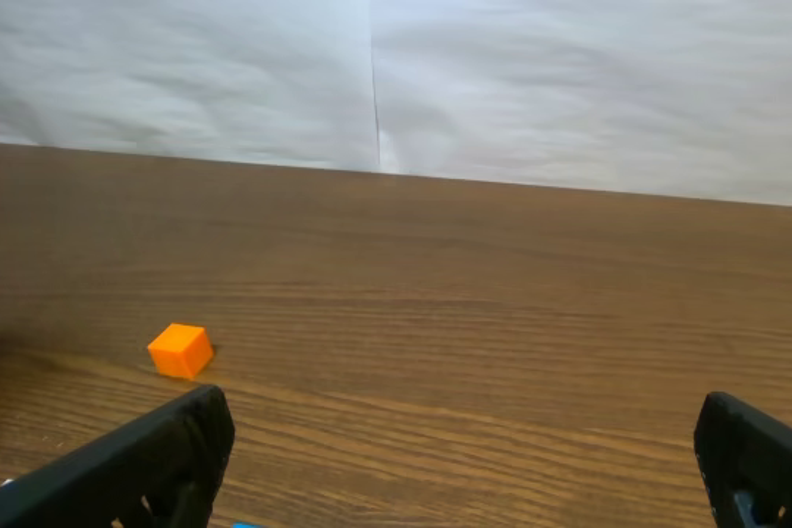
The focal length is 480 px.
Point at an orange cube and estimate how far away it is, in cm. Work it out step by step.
Location: (179, 349)
Opposite edges: (159, 372), (204, 330)
Size in the image = √((204 − 159)² + (372 − 330)²) = 62 px
Physical size ≈ 4.3 cm
Distance = focal length × physical size ÷ size in the image = 480 × 4.3 ÷ 62 = 33.3 cm
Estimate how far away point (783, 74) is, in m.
0.519
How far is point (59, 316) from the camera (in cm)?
39.6
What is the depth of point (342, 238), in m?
0.514
